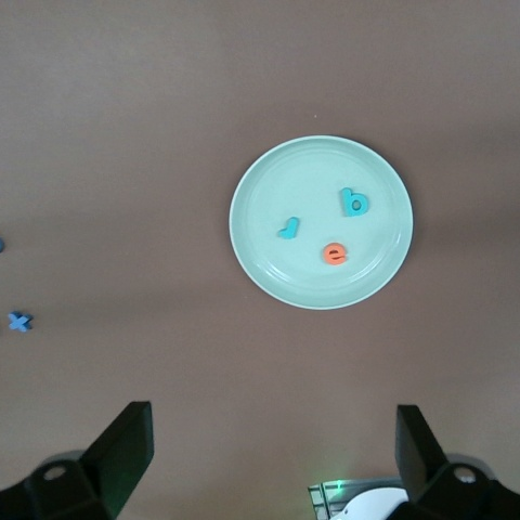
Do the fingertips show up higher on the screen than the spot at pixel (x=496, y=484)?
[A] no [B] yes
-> B
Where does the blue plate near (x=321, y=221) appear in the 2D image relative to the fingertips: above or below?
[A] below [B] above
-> B
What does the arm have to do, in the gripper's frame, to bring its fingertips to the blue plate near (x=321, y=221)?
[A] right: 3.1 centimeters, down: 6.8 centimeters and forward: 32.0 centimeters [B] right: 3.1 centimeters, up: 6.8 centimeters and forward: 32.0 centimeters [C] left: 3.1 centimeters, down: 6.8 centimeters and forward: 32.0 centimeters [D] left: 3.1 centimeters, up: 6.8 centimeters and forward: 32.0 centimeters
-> B
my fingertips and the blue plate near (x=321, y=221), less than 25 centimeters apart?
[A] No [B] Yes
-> A
